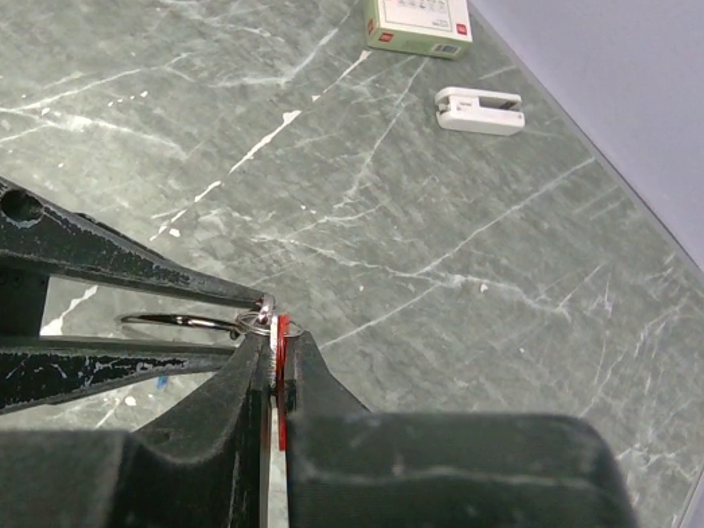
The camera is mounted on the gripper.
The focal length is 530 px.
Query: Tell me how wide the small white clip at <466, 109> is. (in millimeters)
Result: 43 millimeters
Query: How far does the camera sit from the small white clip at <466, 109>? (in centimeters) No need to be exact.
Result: 55 centimeters
